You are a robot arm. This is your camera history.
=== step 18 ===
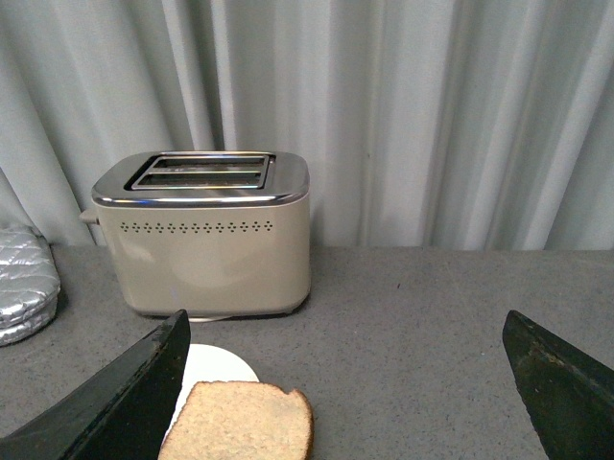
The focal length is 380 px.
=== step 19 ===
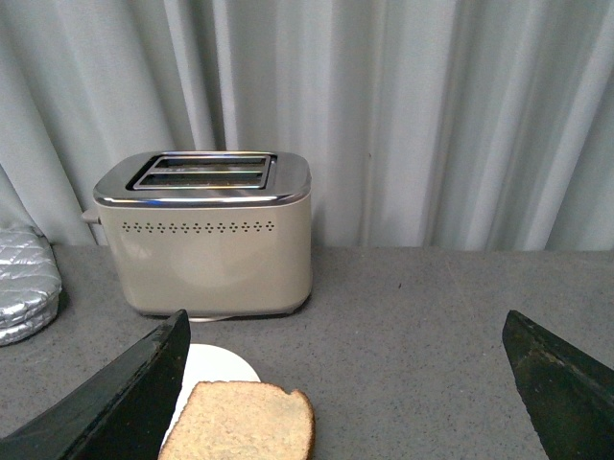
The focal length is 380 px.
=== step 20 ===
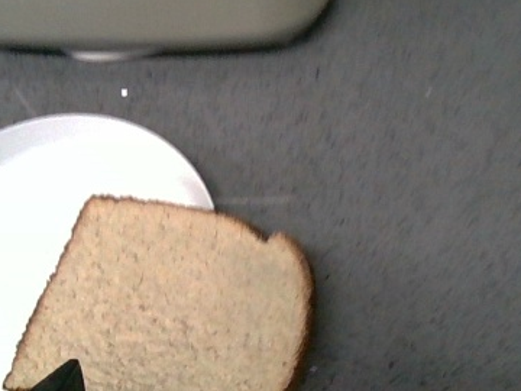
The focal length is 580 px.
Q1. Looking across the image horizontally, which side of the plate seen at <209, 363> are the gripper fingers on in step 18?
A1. right

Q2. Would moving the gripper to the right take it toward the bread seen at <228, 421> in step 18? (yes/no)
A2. No

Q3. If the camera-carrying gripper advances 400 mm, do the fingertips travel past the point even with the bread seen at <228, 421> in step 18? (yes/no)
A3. Yes

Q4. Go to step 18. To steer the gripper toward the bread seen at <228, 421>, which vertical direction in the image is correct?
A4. down

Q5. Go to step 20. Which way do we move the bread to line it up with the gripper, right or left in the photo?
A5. right

